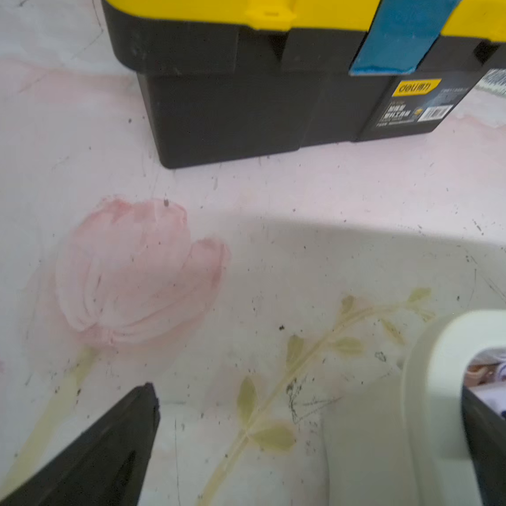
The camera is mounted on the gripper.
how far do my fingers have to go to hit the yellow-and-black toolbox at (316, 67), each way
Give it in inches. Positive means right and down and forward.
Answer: (0.5, -3.6, 6.4)
